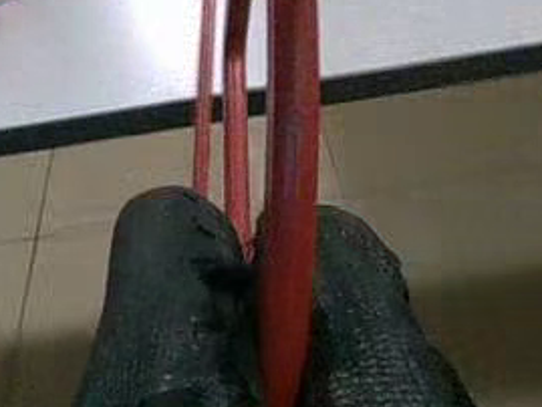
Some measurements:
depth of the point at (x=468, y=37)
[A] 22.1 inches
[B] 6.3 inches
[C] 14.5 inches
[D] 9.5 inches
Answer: C
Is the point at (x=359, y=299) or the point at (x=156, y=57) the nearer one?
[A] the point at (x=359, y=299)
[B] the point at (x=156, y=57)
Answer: A
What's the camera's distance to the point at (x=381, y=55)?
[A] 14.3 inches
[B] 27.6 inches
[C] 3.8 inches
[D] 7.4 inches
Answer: A
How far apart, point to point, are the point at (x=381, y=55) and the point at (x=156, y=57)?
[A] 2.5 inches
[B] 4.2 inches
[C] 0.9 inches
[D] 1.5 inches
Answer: B
